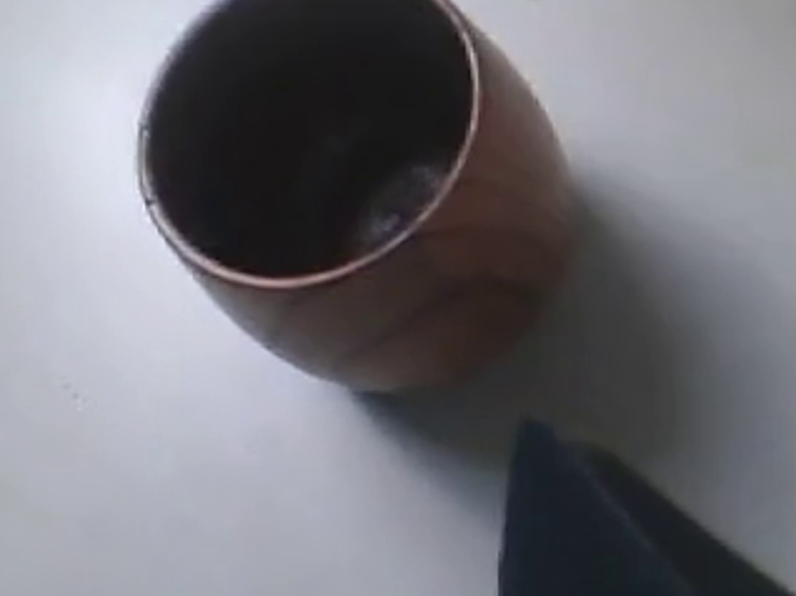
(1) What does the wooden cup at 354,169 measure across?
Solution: 8.5 cm
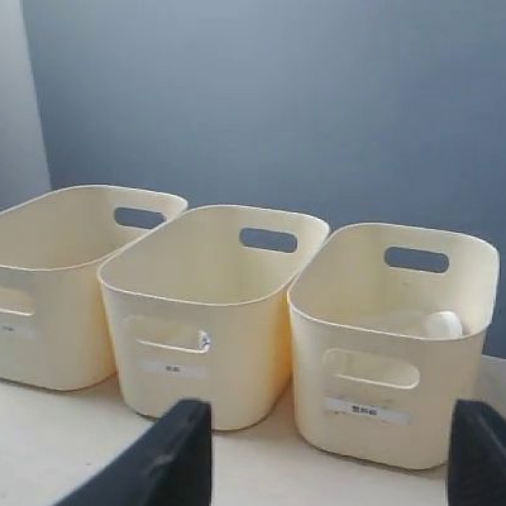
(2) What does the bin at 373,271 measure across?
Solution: 15.6 cm
